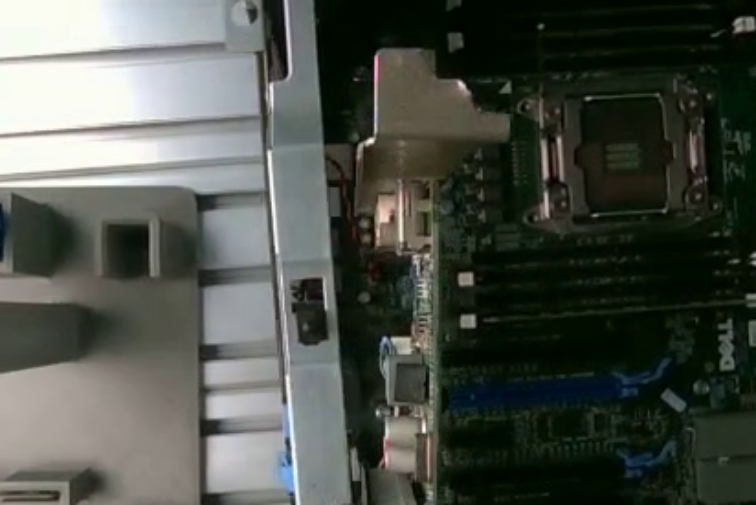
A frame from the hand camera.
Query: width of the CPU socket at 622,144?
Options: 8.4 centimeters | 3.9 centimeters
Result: 8.4 centimeters
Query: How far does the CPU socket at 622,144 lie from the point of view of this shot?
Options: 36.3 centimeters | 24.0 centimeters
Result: 36.3 centimeters
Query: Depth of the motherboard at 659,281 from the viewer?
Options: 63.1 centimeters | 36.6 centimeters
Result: 36.6 centimeters
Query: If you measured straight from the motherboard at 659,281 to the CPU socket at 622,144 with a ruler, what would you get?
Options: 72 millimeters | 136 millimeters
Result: 72 millimeters
